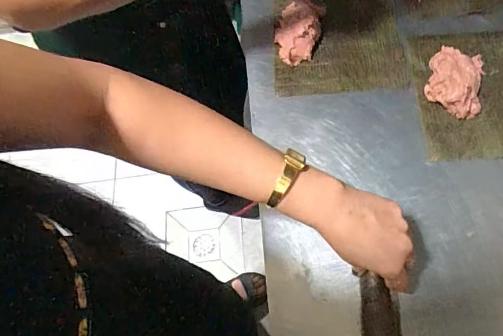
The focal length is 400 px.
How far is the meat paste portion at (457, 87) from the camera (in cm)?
53.3
